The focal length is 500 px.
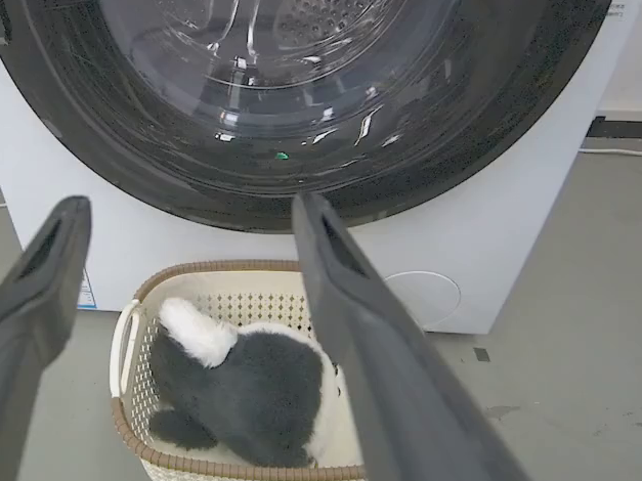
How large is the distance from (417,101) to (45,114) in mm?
342

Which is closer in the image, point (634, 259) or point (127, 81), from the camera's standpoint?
point (127, 81)

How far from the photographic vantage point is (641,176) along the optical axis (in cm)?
108.2

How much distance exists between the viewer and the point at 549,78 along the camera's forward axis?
0.42 meters

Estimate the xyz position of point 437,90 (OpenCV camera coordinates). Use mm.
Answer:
(97, -128, 444)

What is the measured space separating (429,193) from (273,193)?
143 mm

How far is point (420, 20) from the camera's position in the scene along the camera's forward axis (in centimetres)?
45.1

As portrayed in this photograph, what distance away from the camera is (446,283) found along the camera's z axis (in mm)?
655

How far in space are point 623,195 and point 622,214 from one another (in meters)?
0.06

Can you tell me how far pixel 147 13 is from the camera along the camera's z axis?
42.4cm

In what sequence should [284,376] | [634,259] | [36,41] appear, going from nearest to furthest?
[36,41]
[284,376]
[634,259]

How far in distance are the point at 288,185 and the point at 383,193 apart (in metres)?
0.09

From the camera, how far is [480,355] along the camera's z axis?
0.74 meters

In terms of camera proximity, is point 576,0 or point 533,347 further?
point 533,347

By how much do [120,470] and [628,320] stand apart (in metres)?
0.71

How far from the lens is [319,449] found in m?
0.53

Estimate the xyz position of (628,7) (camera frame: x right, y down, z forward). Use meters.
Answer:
(0.245, -0.188, 0.435)

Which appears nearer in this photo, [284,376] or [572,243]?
[284,376]

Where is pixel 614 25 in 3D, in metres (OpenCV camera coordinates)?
(0.238, -0.178, 0.444)

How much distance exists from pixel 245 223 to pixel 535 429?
431 millimetres

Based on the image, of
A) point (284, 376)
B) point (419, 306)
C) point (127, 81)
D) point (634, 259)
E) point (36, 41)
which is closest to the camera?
point (36, 41)

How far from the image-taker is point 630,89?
1098mm

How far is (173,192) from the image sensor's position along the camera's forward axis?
1.581ft
